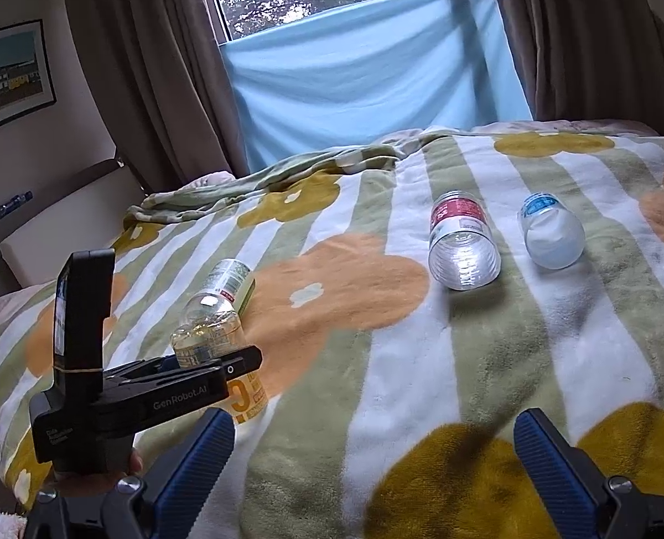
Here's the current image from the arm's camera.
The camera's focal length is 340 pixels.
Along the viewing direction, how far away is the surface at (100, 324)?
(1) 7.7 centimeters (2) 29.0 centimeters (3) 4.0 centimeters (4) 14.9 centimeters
4

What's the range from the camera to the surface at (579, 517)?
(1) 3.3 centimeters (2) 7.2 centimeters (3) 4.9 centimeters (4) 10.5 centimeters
3

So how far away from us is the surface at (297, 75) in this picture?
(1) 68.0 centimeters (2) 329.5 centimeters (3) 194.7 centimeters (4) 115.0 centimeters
4

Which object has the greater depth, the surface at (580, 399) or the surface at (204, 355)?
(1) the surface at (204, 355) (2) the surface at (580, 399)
1

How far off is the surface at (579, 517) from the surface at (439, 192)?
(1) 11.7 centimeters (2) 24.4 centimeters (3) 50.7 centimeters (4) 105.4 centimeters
3

